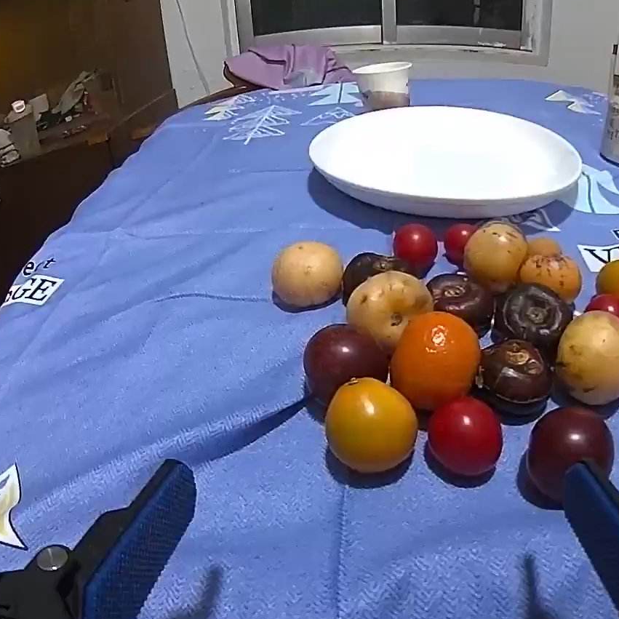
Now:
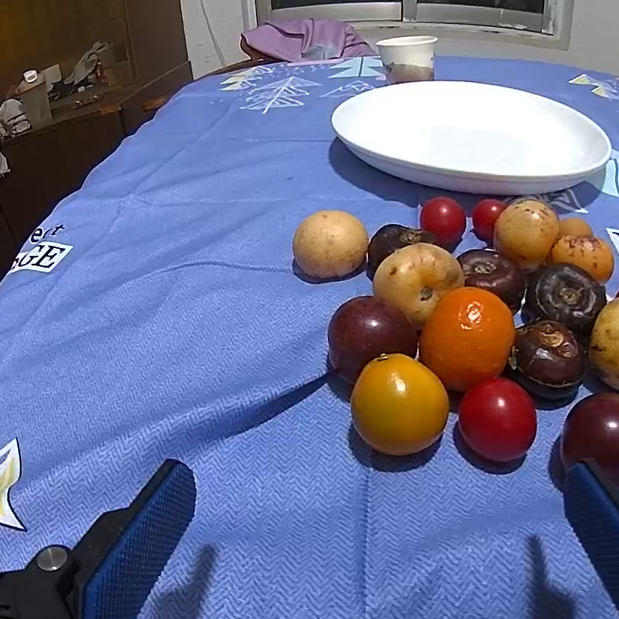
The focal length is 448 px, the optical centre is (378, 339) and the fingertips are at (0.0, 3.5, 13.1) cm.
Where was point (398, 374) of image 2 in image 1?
[368, 397]
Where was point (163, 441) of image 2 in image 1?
[153, 463]
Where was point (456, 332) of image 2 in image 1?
[422, 356]
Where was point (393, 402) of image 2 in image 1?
[364, 424]
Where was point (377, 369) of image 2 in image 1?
[347, 393]
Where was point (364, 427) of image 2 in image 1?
[338, 447]
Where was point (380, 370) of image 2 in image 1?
[350, 394]
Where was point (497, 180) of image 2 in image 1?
[469, 204]
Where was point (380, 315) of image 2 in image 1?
[352, 341]
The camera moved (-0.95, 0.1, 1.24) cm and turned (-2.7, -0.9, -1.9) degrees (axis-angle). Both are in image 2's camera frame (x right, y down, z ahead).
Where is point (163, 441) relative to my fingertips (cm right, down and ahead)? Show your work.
Match in image 1: (153, 463)
Lens distortion: too large to triangulate
Depth ≈ 16.4 cm
Right of the camera ≈ -8.7 cm
Down from the camera ≈ 4.1 cm
Offset = (right, down, depth) − fingertips = (-8.7, 4.1, 16.4) − (0.0, 3.5, 13.1) = (-8.7, 0.6, 3.3) cm
Between the fingers? no
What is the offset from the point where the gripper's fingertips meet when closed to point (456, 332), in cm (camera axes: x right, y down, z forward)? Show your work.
Match in image 1: (422, 356)
Lens distortion: small
Corrected for the turn = (422, 356) rotated by (2.7, 0.9, 1.9) degrees = (429, 336)
Disparity in x = 429 − 456 = -27 px
Pixels from centre = 429 − 378 = 51 px
Depth = (focal length × move right − pixels from centre × move ahead) / disparity = (448 × (-0.95) − 51 × 1.24) / (-27) = (-425.6 − 63.24) / (-27) = -488.84 / (-27) = 18.1 cm
Right of the camera = (x − centre x) × depth / focal length = (456 − 378) × 18.1 / 448 = 3.2 cm
Down from the camera = (y − centre y) × depth / focal length = (332 − 339) × 18.1 / 448 = -0.3 cm
Offset = (right, down, depth) − fingertips = (3.2, -0.3, 18.1) − (0.0, 3.5, 13.1) = (3.2, -3.8, 5.0) cm
Between the fingers? no
